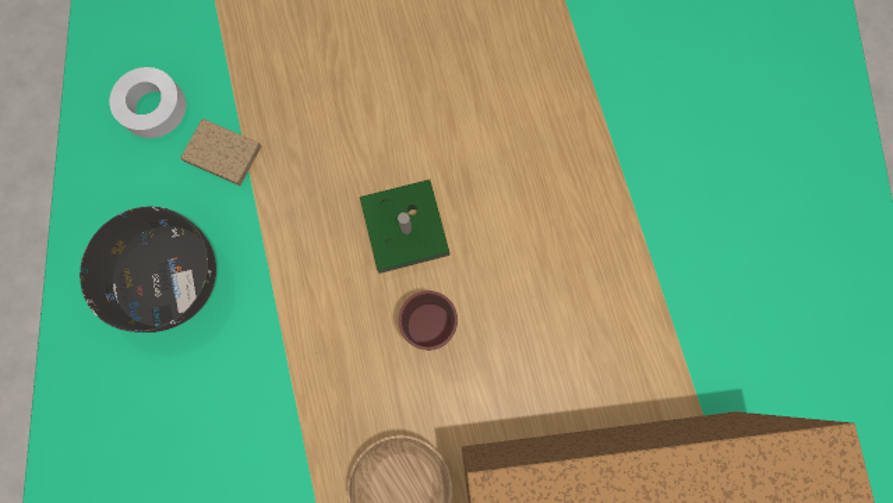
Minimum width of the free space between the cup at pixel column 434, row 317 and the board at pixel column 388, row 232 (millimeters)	34 millimeters
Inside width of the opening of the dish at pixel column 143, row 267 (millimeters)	101 millimeters
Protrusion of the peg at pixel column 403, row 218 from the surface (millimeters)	35 millimeters
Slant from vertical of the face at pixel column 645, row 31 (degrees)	90°
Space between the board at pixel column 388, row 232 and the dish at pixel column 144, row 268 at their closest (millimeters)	130 millimeters
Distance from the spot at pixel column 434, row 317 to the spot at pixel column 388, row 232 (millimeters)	83 millimeters
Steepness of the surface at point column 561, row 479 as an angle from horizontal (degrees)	0°
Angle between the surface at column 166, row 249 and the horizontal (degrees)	0°
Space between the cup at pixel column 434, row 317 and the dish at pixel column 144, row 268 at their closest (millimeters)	160 millimeters
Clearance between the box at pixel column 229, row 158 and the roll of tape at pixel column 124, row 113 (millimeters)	22 millimeters
